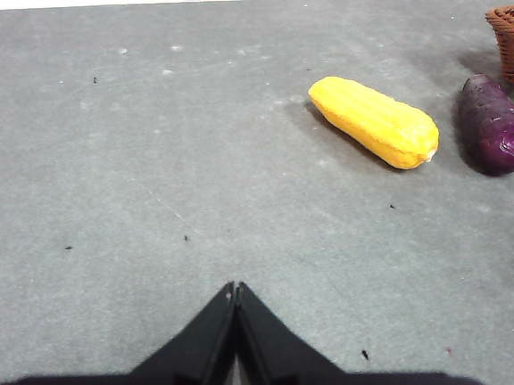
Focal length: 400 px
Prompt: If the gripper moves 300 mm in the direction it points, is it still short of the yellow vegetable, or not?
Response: Nope.

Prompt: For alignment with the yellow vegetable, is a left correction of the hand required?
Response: Nope.

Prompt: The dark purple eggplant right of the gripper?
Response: Yep.

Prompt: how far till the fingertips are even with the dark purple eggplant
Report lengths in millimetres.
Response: 229 mm.

